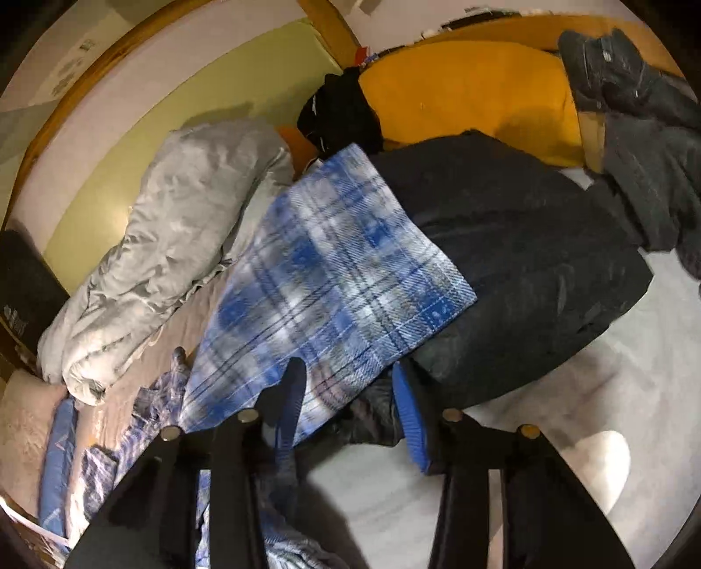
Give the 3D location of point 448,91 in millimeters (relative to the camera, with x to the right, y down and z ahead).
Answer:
(165, -335, 324)

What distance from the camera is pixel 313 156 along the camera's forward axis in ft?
2.108

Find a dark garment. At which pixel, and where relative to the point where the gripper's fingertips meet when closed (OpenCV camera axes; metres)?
(526,258), offset (0.095, -0.056, -0.009)

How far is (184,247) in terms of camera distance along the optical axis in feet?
1.602

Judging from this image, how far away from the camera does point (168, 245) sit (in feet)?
1.626

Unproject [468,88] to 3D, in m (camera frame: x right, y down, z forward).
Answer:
(0.181, -0.312, 0.283)

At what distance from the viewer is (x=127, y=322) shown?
50.4 cm

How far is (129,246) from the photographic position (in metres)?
0.514

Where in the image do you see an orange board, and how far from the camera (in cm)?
[473,96], 28.7 cm

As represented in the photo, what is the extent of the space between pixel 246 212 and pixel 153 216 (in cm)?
25.8

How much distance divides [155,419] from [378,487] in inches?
15.90

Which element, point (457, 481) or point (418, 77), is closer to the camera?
point (457, 481)

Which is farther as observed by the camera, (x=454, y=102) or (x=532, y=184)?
(x=454, y=102)

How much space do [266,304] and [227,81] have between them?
94.2cm

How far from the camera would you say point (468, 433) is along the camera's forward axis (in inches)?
2.55

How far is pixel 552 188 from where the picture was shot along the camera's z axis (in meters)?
0.135

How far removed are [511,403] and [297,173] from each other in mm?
618

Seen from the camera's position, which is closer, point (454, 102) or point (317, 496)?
point (317, 496)

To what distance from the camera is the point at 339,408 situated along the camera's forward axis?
12.7 cm
